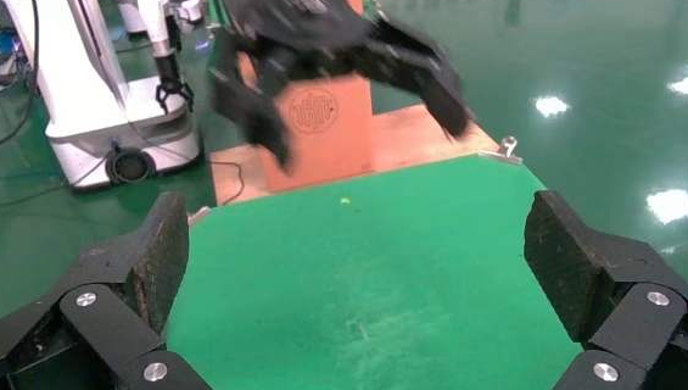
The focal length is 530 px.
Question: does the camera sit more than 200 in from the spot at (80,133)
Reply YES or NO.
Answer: NO

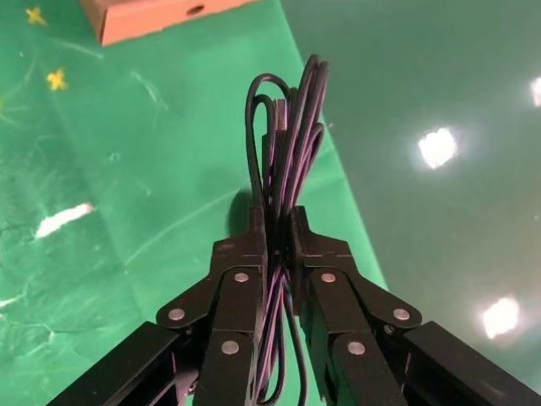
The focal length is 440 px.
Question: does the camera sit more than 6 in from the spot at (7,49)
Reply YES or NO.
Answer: YES

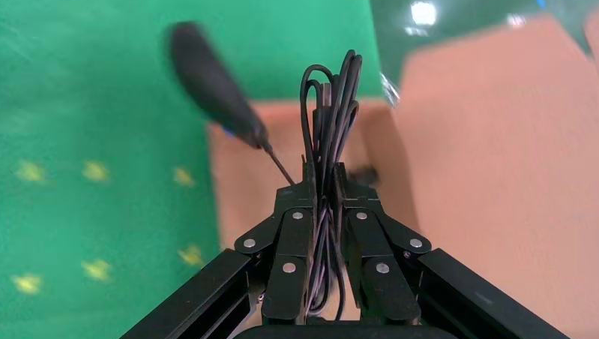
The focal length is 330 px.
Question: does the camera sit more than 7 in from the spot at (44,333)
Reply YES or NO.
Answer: YES

